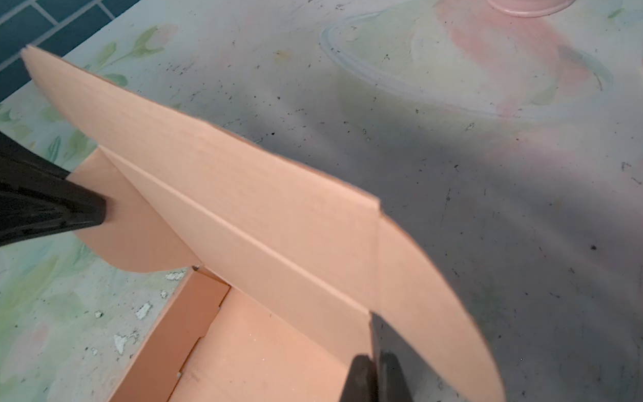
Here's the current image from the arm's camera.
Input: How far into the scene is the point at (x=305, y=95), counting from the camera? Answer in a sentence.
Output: Looking through the camera, the point at (x=305, y=95) is about 0.342 meters away.
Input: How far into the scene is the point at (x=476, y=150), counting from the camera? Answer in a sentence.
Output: Looking through the camera, the point at (x=476, y=150) is about 0.257 meters away.
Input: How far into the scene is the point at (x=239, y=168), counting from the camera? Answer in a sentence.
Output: Looking through the camera, the point at (x=239, y=168) is about 0.095 meters away.
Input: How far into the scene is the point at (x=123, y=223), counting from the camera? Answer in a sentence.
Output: Looking through the camera, the point at (x=123, y=223) is about 0.198 meters away.
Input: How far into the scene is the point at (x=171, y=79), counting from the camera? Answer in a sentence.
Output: Looking through the camera, the point at (x=171, y=79) is about 0.424 meters away.
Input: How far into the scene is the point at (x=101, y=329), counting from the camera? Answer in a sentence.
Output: Looking through the camera, the point at (x=101, y=329) is about 0.307 meters away.
